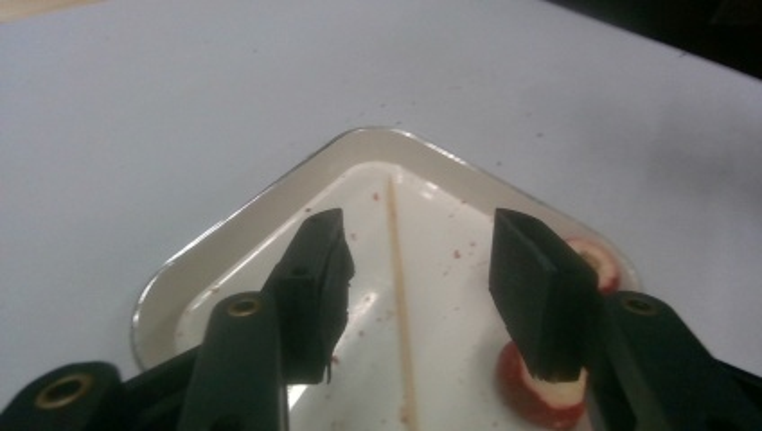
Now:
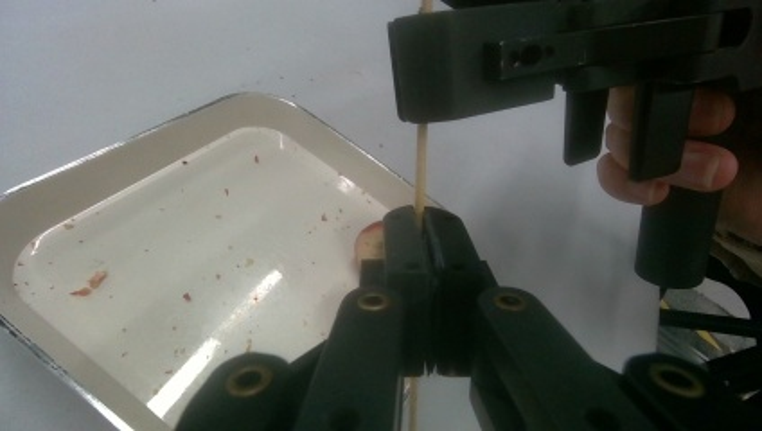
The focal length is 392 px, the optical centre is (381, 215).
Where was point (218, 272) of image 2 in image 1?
[360, 328]
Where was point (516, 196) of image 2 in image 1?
[666, 202]
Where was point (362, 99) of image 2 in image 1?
[467, 115]
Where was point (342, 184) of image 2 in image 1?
[468, 213]
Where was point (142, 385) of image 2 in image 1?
out of view
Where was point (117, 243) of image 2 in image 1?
hidden
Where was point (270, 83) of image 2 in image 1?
[373, 113]
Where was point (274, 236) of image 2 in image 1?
[409, 281]
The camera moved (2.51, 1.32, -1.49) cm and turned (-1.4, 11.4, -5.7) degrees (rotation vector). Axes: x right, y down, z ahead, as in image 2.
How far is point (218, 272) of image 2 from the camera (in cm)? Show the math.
In image 1: (360, 328)
Lens distortion: small
Corrected for the turn = (360, 328) rotated by (1.4, -11.4, 5.7) degrees = (269, 315)
Parallax in x = 269 − 218 = 51 px
Pixels from centre = 269 − 381 = -112 px
Depth = (focal length × move right − pixels from centre × move ahead) / parallax = (392 × 2.51 − (-112) × (-1.49)) / 51 = (983.92 − 166.88) / 51 = 817.04 / 51 = 16.0 cm
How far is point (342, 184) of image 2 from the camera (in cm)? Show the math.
In image 1: (468, 213)
Lens distortion: small
Corrected for the turn = (468, 213) rotated by (1.4, -11.4, 5.7) degrees = (389, 208)
Parallax in x = 389 − 342 = 47 px
Pixels from centre = 389 − 381 = 8 px
Depth = (focal length × move right − pixels from centre × move ahead) / parallax = (392 × 2.51 − 8 × (-1.49)) / 47 = (983.92 − (-11.92)) / 47 = 995.84 / 47 = 21.2 cm
